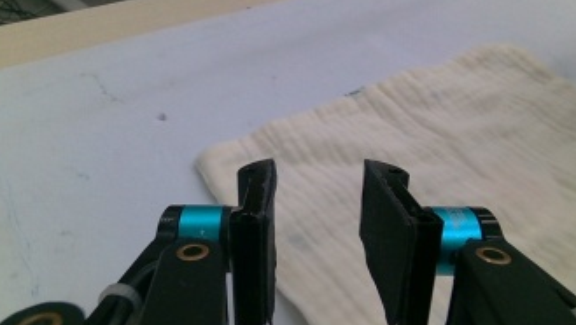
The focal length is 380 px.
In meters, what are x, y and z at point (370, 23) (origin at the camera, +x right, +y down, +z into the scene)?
(0.077, -0.131, 0.360)

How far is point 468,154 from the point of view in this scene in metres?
0.251

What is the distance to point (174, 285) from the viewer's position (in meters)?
0.060

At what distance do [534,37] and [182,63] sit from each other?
0.339 metres

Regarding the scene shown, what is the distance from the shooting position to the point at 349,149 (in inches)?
9.41

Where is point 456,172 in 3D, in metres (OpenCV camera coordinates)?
(0.105, 0.006, 0.238)

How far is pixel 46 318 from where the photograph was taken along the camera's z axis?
0.054 meters

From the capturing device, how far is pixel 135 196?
0.640 ft

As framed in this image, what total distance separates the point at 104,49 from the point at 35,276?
0.178m

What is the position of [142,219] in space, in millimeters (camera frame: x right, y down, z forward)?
(-72, 28, 187)

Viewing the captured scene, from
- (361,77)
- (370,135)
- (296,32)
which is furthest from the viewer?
(296,32)

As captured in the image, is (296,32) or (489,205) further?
(296,32)

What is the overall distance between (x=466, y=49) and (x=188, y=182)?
0.933ft

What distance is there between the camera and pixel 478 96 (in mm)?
300

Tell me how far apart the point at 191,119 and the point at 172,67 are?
5.8 cm

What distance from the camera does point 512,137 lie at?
27.0 cm

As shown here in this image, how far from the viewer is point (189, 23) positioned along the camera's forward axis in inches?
12.45

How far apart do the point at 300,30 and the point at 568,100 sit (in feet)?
0.750

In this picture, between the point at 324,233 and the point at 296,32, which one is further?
the point at 296,32

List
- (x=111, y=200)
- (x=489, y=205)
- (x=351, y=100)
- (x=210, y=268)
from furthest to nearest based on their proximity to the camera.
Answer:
(x=351, y=100)
(x=489, y=205)
(x=111, y=200)
(x=210, y=268)

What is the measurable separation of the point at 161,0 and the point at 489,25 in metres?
0.318

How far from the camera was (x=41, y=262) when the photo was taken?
16.6 cm

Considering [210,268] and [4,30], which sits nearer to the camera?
[210,268]
